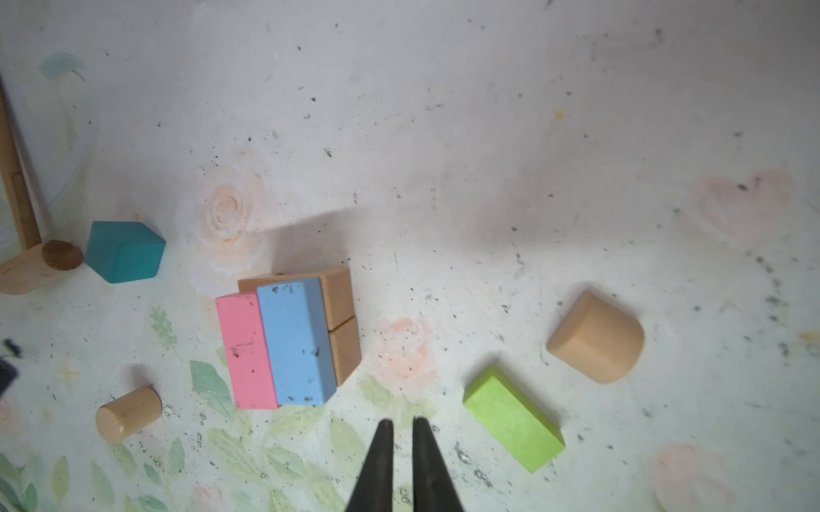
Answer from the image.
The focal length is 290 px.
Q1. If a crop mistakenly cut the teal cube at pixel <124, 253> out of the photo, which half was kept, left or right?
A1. right

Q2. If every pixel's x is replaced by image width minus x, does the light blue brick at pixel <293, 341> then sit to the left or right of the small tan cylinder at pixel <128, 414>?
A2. left

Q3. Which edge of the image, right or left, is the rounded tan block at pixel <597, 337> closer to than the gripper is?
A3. right

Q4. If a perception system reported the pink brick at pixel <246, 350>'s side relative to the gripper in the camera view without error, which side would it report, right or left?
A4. left

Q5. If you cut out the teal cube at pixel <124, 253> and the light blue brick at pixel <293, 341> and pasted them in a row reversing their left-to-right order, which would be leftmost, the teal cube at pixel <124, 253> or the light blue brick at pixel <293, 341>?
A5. the light blue brick

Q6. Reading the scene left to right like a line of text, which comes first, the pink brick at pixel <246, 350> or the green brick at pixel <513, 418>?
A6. the pink brick

